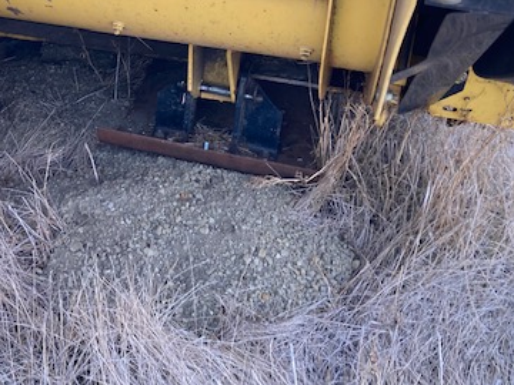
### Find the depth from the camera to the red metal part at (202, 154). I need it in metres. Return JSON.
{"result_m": 1.951}

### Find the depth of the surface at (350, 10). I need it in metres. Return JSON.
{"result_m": 1.554}

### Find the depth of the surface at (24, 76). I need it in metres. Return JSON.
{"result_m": 2.379}

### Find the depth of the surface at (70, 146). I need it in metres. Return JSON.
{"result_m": 2.126}

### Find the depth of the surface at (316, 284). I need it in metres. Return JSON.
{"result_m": 1.757}

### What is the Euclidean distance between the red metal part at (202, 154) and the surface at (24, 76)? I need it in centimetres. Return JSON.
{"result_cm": 59.5}

